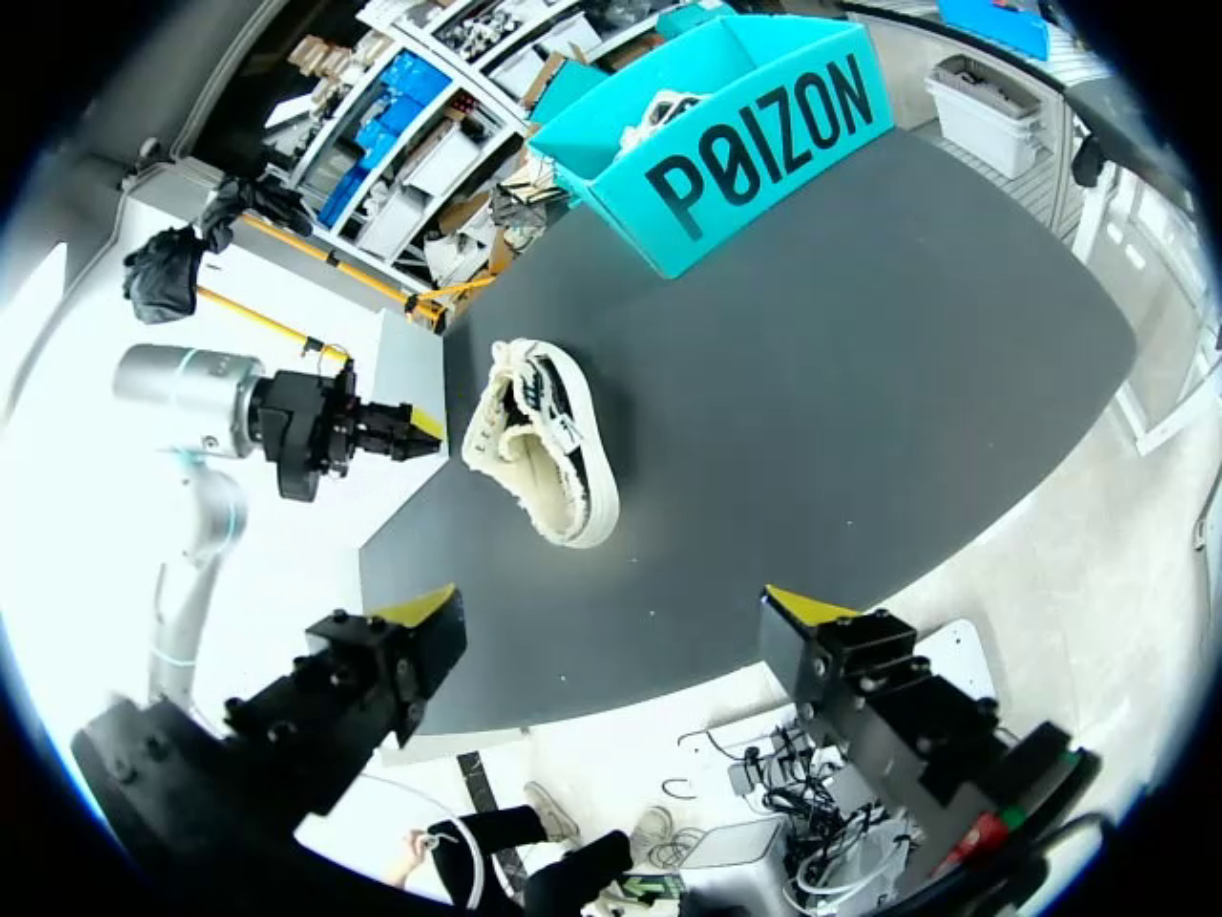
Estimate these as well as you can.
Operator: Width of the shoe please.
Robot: 133 mm
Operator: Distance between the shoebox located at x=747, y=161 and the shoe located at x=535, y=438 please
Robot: 355 mm
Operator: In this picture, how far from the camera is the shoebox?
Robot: 307 mm
